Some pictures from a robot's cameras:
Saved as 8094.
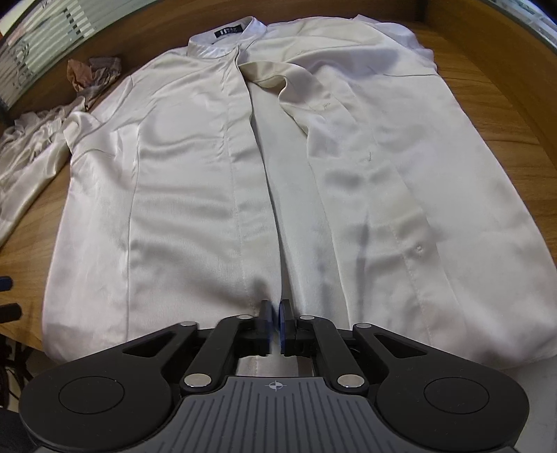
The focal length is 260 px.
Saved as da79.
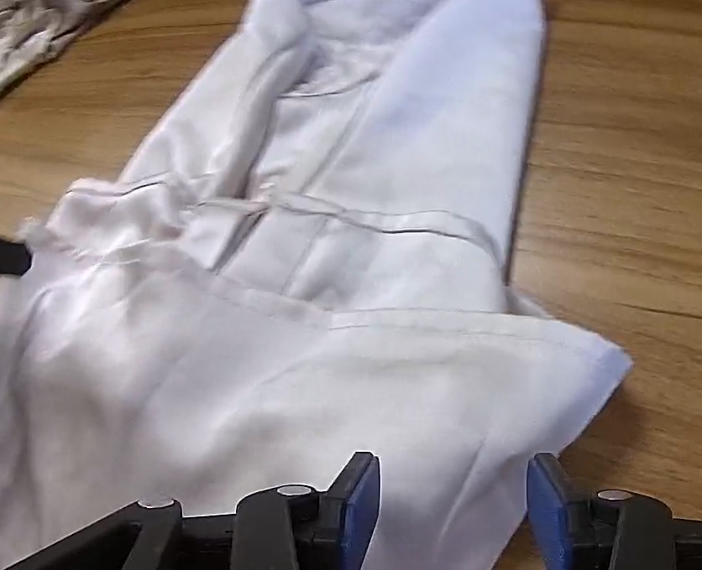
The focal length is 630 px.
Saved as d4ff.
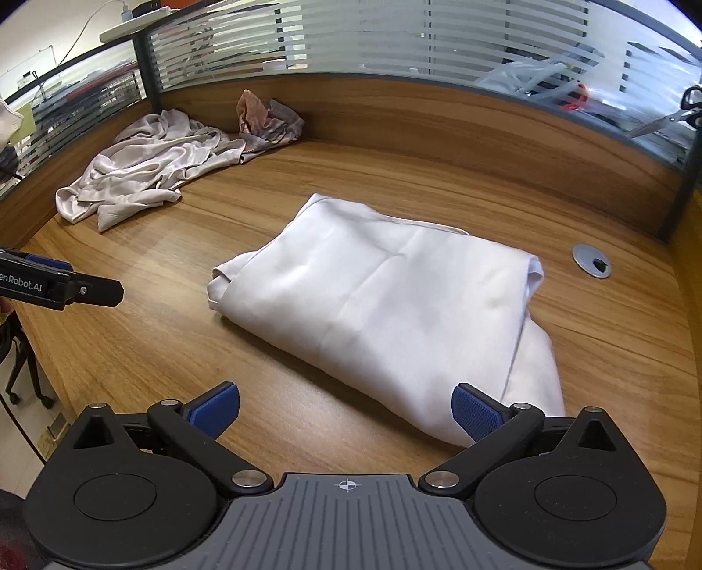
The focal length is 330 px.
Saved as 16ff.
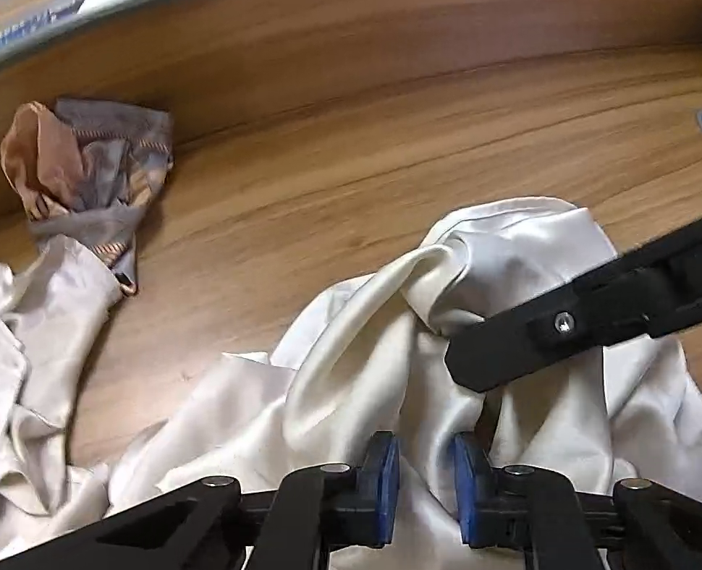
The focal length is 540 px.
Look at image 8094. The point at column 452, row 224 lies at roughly 172 mm from the camera.
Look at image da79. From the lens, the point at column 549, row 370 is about 184 mm away.
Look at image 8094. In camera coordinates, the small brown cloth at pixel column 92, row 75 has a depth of 403 mm.
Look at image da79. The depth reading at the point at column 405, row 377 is 192 mm.
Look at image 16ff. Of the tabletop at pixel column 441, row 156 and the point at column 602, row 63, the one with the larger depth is the point at column 602, row 63.
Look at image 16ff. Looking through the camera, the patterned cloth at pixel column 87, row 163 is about 376 mm away.
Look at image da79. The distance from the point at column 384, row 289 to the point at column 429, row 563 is 107 mm.
